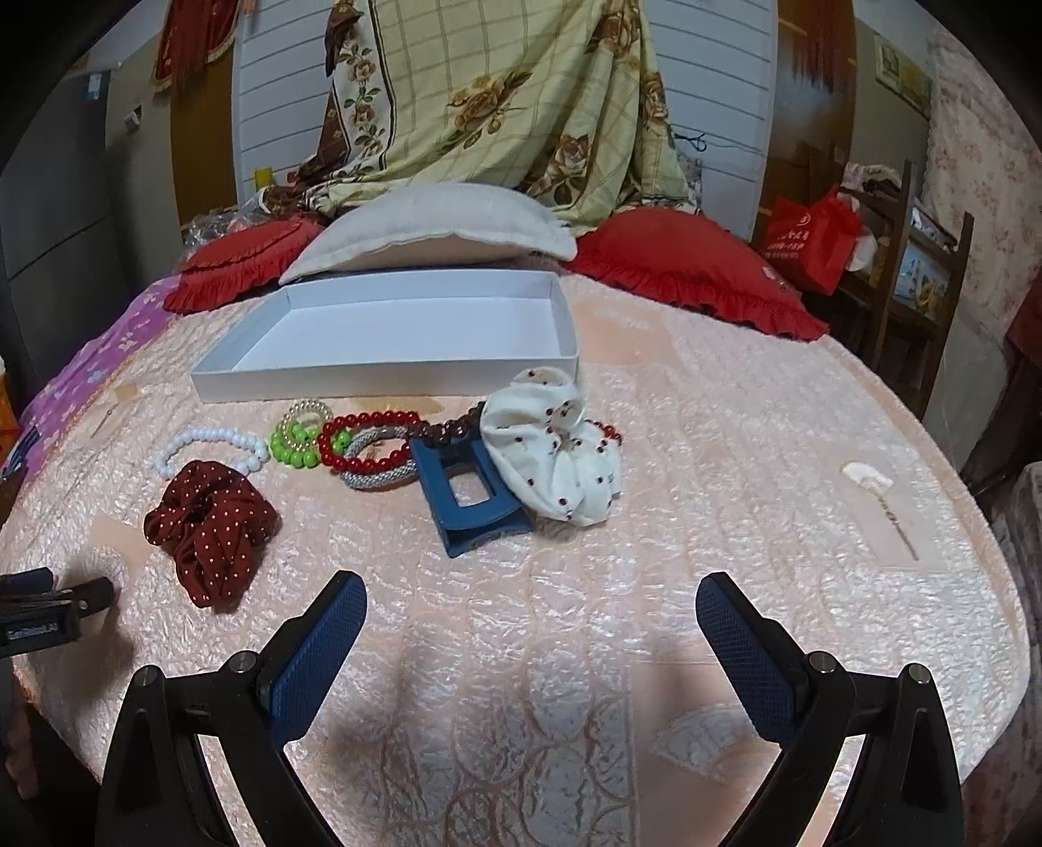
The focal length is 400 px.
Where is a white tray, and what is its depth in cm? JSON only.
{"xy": [439, 330], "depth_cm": 36.3}
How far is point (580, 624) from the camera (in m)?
0.167
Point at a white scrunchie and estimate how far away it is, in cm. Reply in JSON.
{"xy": [540, 442], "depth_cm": 18.0}
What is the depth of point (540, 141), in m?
0.756
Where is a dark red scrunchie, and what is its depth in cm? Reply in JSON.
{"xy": [208, 518], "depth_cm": 15.8}
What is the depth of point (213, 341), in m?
0.368
